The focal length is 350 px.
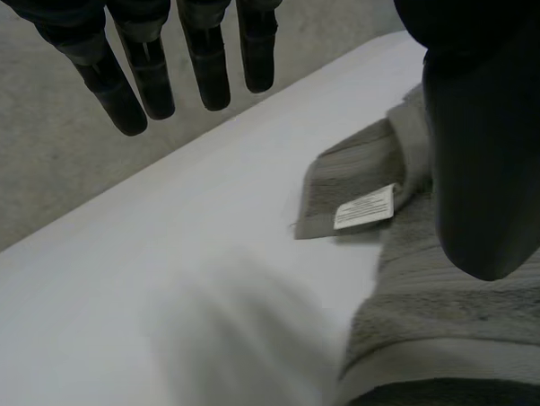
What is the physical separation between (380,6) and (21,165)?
3.132 feet

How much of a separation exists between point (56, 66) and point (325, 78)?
541 millimetres

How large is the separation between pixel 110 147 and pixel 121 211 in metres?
0.18

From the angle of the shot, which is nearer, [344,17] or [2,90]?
[2,90]

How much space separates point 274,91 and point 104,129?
39.4 centimetres

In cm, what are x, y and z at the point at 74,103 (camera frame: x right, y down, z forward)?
(-35.7, -18.2, 63.9)

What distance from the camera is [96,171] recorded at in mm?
682

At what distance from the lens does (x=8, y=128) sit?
1.949ft

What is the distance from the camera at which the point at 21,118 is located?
60.0 cm

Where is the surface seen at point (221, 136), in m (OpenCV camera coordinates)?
(-0.100, -0.137, 0.723)

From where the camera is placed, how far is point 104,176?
0.69 metres

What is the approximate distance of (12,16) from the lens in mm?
568

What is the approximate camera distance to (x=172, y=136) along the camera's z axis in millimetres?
749

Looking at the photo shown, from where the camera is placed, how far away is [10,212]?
62.0 centimetres

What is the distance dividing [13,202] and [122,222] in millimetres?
251

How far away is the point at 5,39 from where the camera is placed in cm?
56.9

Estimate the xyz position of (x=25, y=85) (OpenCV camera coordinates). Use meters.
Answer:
(-0.417, -0.200, 0.595)

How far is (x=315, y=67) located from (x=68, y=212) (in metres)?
0.66

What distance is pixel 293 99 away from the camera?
2.514ft

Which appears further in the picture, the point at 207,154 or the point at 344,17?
the point at 344,17
